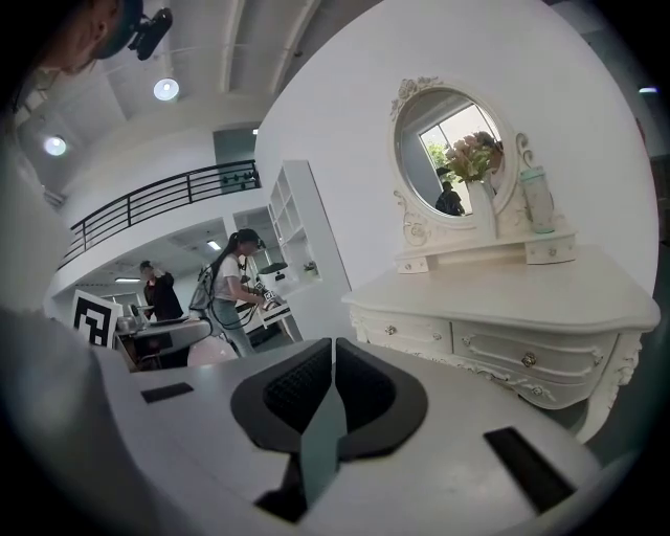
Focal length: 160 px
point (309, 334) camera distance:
1.26 m
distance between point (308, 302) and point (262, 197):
2.94 m
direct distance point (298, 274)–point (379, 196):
1.39 m
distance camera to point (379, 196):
0.88 m
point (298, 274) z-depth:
1.94 m
